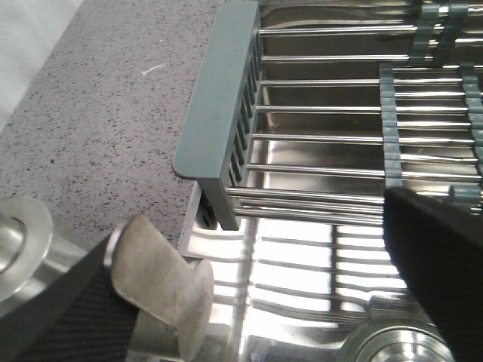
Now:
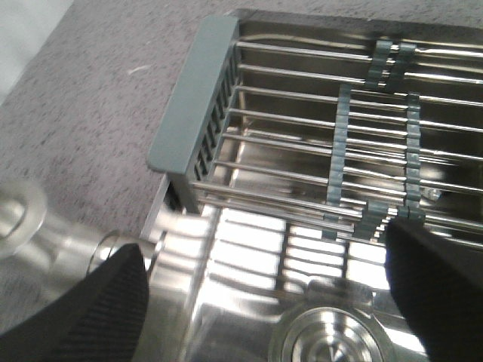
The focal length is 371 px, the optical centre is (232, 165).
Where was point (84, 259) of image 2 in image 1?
hidden
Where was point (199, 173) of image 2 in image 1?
[233, 179]
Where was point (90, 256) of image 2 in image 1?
hidden
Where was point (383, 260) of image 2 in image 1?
hidden
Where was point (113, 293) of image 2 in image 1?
on the gripper
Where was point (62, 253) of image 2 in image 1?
hidden
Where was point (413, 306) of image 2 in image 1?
on the gripper
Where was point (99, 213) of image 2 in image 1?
hidden
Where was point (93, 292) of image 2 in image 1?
on the gripper
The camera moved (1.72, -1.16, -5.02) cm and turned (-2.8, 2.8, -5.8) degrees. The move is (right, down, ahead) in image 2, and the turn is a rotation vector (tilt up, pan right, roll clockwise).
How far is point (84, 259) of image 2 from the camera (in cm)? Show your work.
Match in image 1: hidden, so can't triangulate
Depth ≈ 20.8 cm
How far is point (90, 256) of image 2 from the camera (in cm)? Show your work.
Match in image 1: hidden, so can't triangulate
Depth ≈ 20.9 cm
